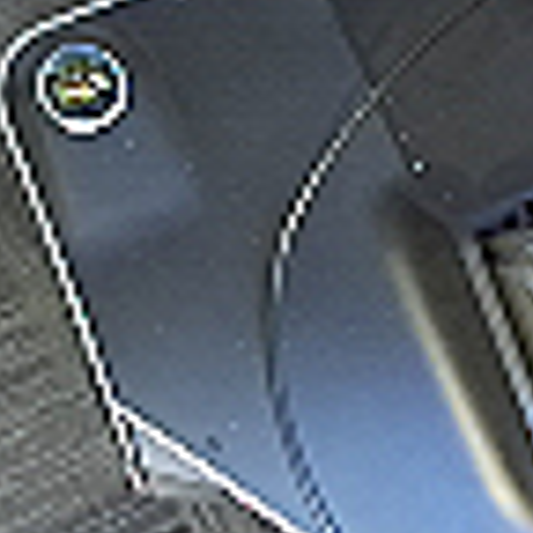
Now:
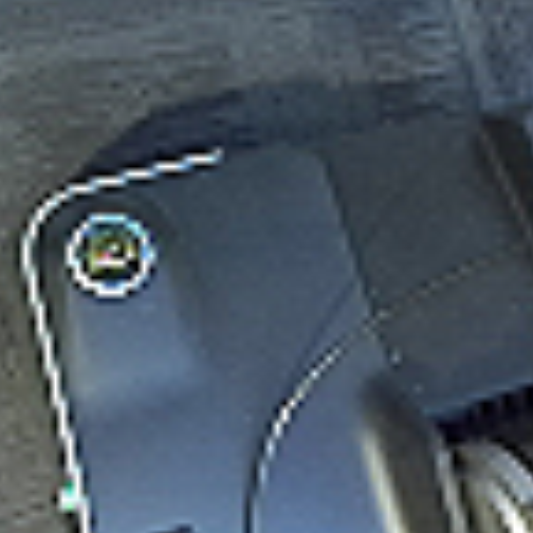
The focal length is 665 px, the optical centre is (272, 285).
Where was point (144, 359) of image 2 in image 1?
[136, 194]
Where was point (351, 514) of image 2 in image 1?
[380, 330]
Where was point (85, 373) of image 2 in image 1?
[74, 218]
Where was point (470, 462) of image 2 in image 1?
[502, 251]
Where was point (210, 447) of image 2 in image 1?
[218, 277]
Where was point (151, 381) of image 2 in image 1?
[146, 216]
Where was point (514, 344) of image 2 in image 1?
out of view
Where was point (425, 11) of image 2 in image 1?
out of view
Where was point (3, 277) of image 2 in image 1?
hidden
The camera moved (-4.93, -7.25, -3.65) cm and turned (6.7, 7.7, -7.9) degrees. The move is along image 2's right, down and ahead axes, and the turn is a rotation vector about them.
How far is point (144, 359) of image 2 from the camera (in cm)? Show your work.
Match in image 1: (136, 194)
Lens distortion: small
With the camera's turn undone = (136, 194) rotated by (-6.7, -7.7, 7.9) degrees = (51, 246)
Disparity in y = 246 − 359 = -113 px
Pixels from centre = 246 − 285 = -39 px
Depth = (focal length × move down − pixels from centre × move ahead) / disparity = (665 × (-7.25) − (-39) × (-3.65)) / (-113) = (-4821.25 − 142.35) / (-113) = -4963.6 / (-113) = 43.9 cm
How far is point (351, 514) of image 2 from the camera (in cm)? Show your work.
Match in image 1: (380, 330)
Lens distortion: small
With the camera's turn undone = (380, 330) rotated by (-6.7, -7.7, 7.9) degrees = (278, 416)
Disparity in y = 416 − 514 = -98 px
Pixels from centre = 416 − 285 = 131 px
Depth = (focal length × move down − pixels from centre × move ahead) / disparity = (665 × (-7.25) − 131 × (-3.65)) / (-98) = (-4821.25 − (-478.15)) / (-98) = -4343.1 / (-98) = 44.3 cm
